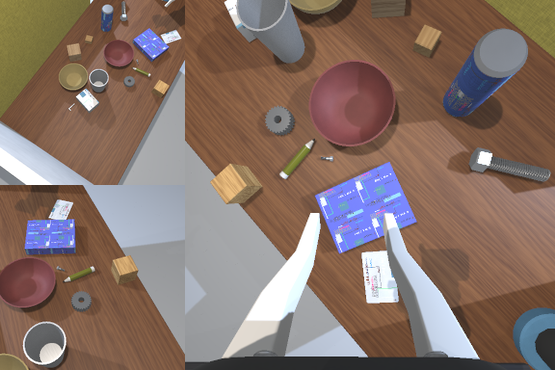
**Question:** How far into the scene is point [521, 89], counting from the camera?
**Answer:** 37.0 cm

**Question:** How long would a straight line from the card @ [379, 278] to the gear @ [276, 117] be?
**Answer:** 33.4 cm

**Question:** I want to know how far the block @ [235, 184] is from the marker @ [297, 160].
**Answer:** 10.8 cm

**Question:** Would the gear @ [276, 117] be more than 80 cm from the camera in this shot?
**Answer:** No

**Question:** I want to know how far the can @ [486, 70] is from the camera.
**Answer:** 24.4 cm

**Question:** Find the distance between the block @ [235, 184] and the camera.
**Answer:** 34.3 cm

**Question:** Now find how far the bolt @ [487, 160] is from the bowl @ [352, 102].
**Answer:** 23.5 cm

